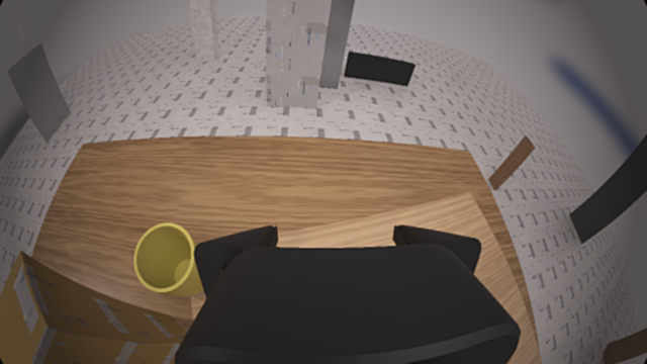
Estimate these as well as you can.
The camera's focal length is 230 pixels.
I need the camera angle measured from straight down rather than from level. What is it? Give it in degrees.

about 38°

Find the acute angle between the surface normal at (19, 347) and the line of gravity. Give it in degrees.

about 0°

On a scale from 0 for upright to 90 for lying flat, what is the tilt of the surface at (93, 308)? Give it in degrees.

about 0°

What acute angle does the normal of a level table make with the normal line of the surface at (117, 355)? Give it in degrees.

about 90°

